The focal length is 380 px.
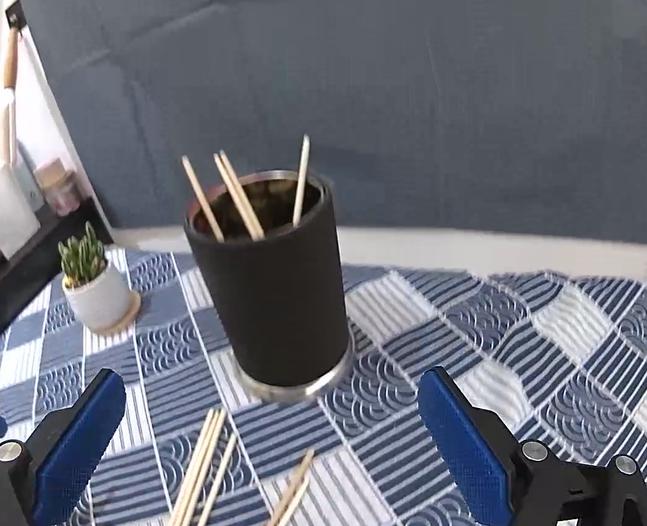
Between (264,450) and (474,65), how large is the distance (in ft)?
1.323

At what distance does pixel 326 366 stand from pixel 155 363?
0.184 m

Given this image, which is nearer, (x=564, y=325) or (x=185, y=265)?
(x=564, y=325)

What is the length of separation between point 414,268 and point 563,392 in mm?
218

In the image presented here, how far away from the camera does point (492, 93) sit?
33.7 cm

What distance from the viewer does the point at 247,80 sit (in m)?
0.398

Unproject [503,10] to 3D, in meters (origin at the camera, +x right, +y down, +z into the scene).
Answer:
(0.186, -0.242, 0.278)

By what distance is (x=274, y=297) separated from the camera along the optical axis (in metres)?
0.247

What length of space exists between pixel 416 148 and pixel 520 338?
0.748 ft

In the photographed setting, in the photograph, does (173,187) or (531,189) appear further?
(173,187)

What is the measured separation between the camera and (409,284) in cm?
40.4

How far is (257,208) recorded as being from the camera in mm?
302

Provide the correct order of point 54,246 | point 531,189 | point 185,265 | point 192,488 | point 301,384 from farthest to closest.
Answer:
point 54,246, point 185,265, point 531,189, point 301,384, point 192,488

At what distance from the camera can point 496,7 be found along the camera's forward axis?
0.279m

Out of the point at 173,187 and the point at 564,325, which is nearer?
the point at 564,325

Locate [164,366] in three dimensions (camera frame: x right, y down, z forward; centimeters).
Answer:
(-16.1, 10.7, 35.4)

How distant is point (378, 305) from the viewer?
1.265 ft

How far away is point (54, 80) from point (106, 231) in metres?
0.311

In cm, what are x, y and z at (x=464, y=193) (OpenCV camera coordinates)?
(16.8, -8.0, 42.0)

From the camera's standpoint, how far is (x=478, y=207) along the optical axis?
0.425 meters

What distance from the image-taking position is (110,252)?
54.6 centimetres

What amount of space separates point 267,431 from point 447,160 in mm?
331

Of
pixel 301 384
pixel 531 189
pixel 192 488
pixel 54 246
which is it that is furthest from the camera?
pixel 54 246
